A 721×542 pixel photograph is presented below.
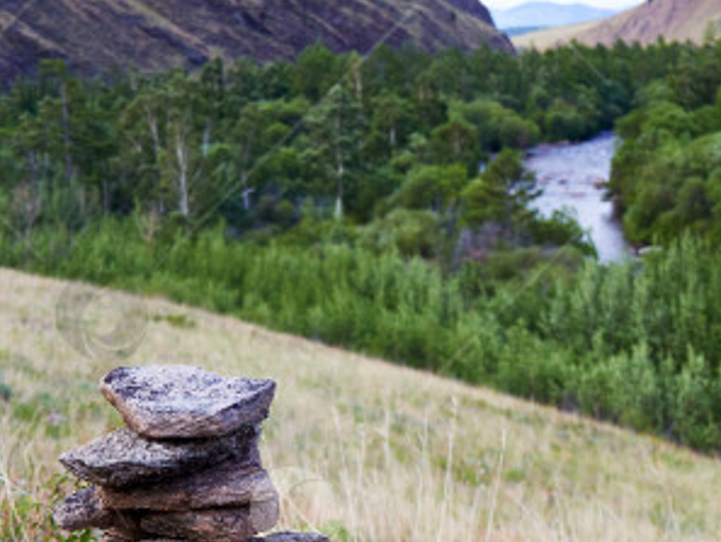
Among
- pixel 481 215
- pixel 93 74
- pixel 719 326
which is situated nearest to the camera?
pixel 719 326

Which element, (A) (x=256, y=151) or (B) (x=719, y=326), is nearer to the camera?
(B) (x=719, y=326)

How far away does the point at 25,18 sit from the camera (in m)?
80.6

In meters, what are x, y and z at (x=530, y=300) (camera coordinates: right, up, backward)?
(5.16, -0.90, -33.30)

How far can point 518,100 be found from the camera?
52.4 meters

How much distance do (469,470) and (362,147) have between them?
33195 mm

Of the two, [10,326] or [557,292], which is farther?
[557,292]

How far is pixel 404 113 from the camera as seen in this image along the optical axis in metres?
46.7

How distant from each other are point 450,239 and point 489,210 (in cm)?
163

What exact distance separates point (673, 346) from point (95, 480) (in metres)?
29.5

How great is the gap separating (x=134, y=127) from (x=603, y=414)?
2346cm

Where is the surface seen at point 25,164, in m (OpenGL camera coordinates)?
(-12.75, 4.00, -43.98)

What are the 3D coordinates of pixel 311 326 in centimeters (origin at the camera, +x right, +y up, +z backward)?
(-131, -158, -3103)

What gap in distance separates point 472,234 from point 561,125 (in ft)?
53.6

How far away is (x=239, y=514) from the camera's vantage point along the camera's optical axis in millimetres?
2596

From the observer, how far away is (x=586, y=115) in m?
52.8

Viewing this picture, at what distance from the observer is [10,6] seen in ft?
265

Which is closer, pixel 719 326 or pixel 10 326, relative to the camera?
pixel 10 326

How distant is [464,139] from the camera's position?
44.1 m

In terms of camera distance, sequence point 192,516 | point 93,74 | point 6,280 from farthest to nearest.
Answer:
1. point 93,74
2. point 6,280
3. point 192,516

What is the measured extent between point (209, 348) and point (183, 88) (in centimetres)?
2650

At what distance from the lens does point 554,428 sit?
19.9 meters

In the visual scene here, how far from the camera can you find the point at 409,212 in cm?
3883
